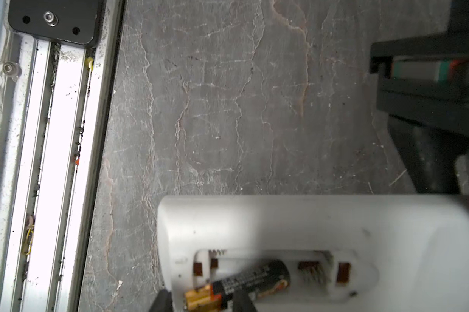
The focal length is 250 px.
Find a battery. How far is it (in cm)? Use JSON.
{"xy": [260, 281], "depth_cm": 9.9}
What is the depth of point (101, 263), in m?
0.234
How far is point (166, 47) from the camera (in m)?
0.235
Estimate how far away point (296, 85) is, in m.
0.250
